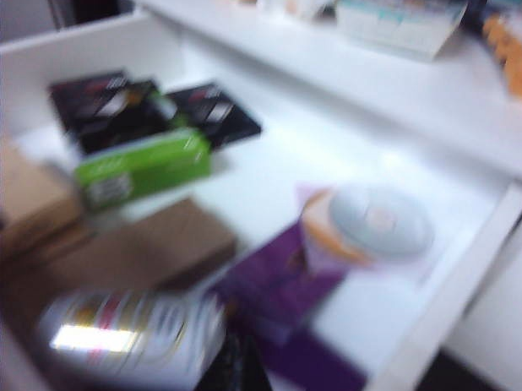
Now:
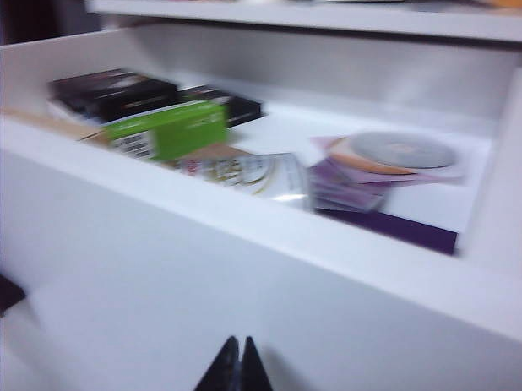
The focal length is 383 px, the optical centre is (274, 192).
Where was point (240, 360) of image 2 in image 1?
on the gripper
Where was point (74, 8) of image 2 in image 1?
out of view
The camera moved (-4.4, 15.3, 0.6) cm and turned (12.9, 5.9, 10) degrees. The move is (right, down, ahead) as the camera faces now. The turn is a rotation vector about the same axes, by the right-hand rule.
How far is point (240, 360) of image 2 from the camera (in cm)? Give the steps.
Match in image 1: it moves with the camera, so can't triangulate
Depth by eye ≈ 8.6 cm
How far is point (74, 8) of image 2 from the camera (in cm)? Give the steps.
Match in image 1: out of view, so can't triangulate
Depth by eye ≈ 130.2 cm
